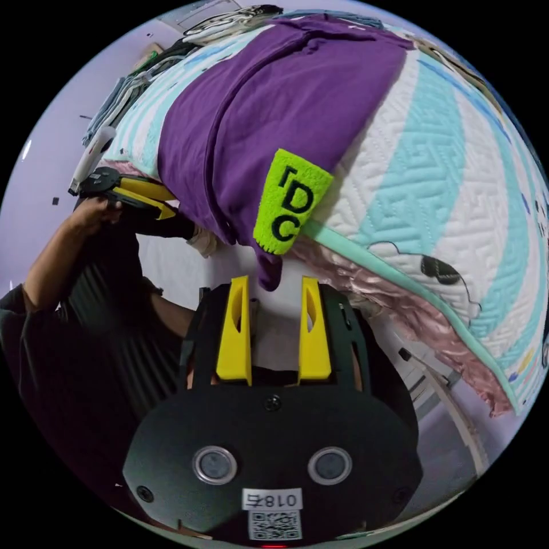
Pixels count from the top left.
Q1. point (406, 340) or point (293, 217) nearer to camera
A1. point (293, 217)

Q2. Identify whichever of point (210, 172) and point (284, 320) lies farther from the camera.
A2. point (284, 320)

Q3. is the camera less than 8 centimetres away from point (375, 278)
A3. no

Q4. Camera distance of point (331, 364), in cm? No need to be exact. Number only.
A4. 6

Q5. What's the depth to point (275, 296), in cm? No need to be exact. Number only.
A5. 78

Q6. Estimate the true distance between point (331, 364) and point (275, 296). (in cm) No need to be exact. Number only.
A6. 72

